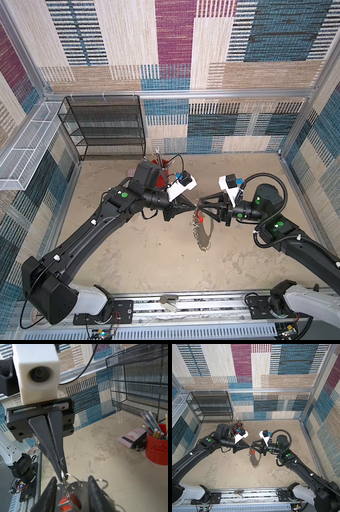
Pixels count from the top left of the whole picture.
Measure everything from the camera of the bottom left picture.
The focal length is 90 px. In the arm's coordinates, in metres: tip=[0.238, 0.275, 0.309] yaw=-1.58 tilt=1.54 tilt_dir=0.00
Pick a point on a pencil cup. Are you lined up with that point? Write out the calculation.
Pencil cup: pixel (162, 448)
Spot straight below the gripper: (75, 488)
Gap right in the image ≈ 0.261 m
Gap up in the image ≈ 0.188 m
Image right, in the arm's axes = (cos(yaw), sin(yaw)) = (cos(-1.58), sin(-1.58)) = (-0.009, -1.000)
Image up, in the arm's axes = (-sin(yaw), cos(yaw)) = (1.000, -0.009)
Move = gap right * image right + gap up * image up = 0.261 * (-0.009, -1.000) + 0.188 * (1.000, -0.009) = (0.186, -0.263) m
Target = tip + move = (0.238, 0.275) + (0.186, -0.263) = (0.424, 0.012) m
Distance to move = sqrt(0.186^2 + (-0.263)^2) = 0.322 m
Lined up (within 0.02 m)? 0.322 >= 0.02, so no
